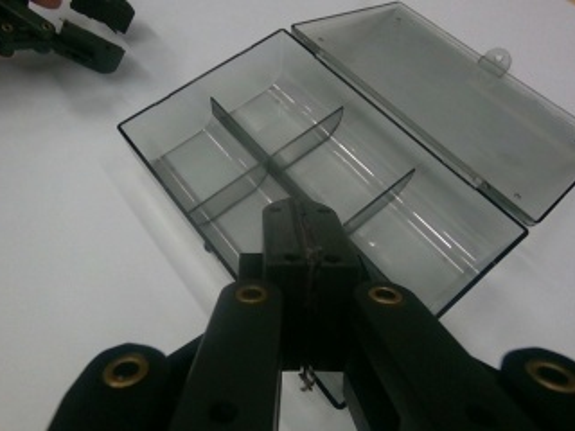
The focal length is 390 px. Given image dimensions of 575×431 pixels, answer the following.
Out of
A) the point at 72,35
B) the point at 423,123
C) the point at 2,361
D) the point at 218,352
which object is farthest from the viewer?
the point at 423,123

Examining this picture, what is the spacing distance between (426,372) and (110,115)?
278mm

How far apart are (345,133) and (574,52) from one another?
191mm

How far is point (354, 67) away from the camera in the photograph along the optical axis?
0.970 ft

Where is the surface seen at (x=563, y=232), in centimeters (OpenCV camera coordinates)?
(16.3, 1.0, 24.3)

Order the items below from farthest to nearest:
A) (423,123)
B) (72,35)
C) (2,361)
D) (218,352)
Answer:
(423,123), (72,35), (2,361), (218,352)

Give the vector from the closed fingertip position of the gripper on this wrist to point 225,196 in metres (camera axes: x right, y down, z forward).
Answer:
(-0.036, -0.017, 0.113)

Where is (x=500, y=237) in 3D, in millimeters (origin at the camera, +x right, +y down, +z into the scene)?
(125, 13, 240)

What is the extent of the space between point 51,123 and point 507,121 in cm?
32.0

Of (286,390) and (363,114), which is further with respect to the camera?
(363,114)

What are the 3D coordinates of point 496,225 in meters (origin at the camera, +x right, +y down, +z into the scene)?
(0.125, 0.006, 0.243)

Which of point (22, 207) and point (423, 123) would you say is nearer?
point (22, 207)

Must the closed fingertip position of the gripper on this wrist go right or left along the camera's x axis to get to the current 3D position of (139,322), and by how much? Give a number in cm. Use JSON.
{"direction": "left", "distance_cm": 8.2}

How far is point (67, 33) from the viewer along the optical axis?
0.232 metres

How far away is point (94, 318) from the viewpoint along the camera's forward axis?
211 millimetres

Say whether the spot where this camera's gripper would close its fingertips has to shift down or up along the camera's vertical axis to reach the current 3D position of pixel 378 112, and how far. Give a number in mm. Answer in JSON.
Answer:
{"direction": "up", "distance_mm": 66}

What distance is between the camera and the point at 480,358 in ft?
0.692

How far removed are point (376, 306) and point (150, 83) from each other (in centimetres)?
27.1

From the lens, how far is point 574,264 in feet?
0.771

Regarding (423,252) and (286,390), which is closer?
(286,390)

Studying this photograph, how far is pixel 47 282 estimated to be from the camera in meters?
0.219

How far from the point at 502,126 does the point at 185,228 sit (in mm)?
222

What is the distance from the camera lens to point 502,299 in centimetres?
22.5

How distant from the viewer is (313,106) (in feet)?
0.902

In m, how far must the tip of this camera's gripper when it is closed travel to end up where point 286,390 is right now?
0.120

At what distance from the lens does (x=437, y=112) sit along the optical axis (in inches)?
10.99

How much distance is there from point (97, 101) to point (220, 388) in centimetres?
28.3
